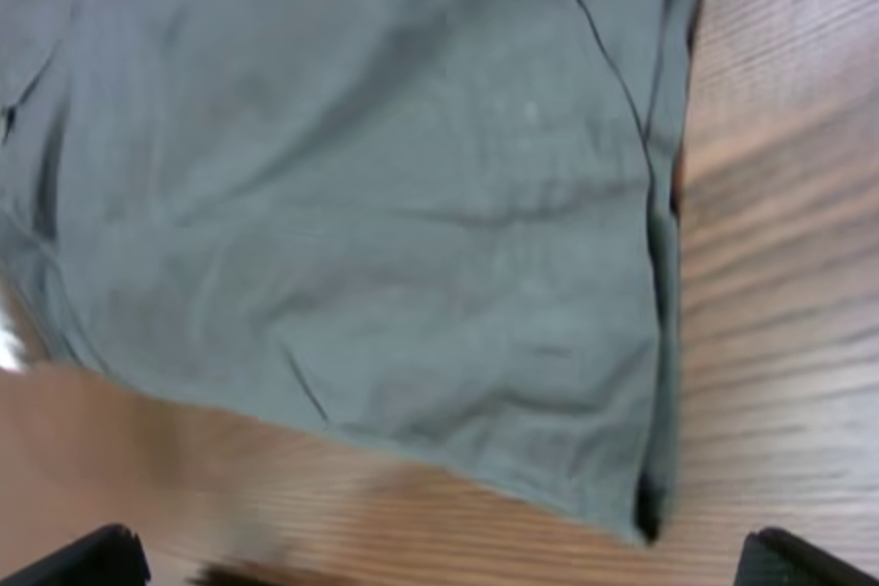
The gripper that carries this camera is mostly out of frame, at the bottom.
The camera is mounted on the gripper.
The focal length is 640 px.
the grey cloth at (318, 228) lateral side relative to the gripper ... left
end effector to the grey cloth at (318, 228) axial (centimetres) ... 21.0
